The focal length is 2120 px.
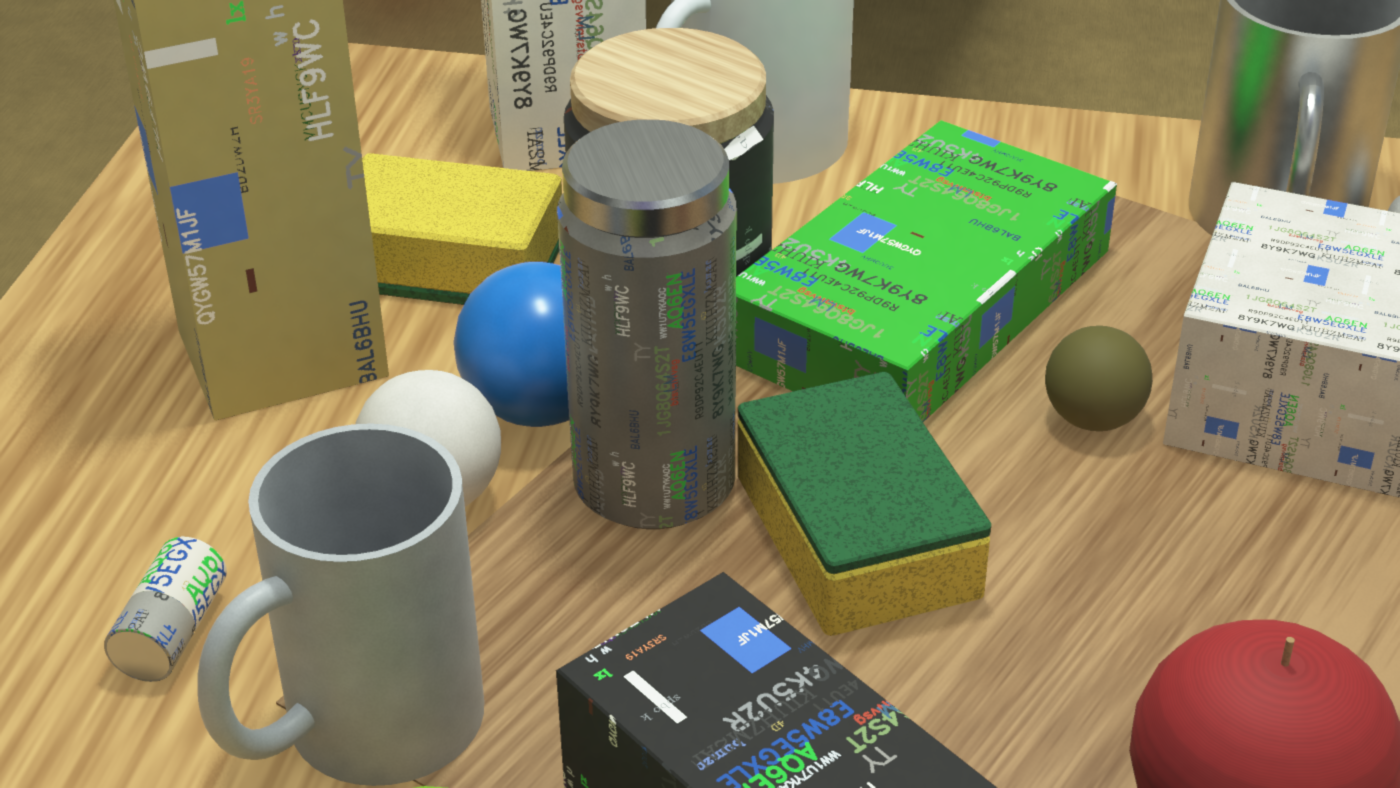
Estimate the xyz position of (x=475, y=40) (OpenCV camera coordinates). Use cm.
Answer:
(-26.6, -41.9, 251.0)

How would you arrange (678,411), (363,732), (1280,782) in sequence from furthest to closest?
(678,411), (363,732), (1280,782)

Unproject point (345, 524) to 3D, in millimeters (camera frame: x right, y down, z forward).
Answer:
(-122, 45, 727)

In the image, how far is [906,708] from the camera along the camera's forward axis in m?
0.742

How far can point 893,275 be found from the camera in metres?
0.886

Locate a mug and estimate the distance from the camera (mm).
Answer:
[357, 615], 668 mm

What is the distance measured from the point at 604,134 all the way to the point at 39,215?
1.603 metres

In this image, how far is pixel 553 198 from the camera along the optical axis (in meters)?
0.948

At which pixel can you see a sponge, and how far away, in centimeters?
(455, 224), 92.5 centimeters

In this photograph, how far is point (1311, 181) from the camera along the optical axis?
89.6cm

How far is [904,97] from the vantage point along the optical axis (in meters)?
1.080

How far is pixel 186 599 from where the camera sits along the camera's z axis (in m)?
0.760

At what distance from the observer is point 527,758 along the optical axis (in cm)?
72.5

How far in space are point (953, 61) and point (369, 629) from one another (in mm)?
1891

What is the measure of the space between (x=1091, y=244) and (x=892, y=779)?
0.384m

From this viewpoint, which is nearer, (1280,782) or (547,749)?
(1280,782)

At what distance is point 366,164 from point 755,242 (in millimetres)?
192

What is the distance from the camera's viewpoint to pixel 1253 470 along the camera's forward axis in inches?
33.18

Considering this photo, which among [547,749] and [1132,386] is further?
[1132,386]
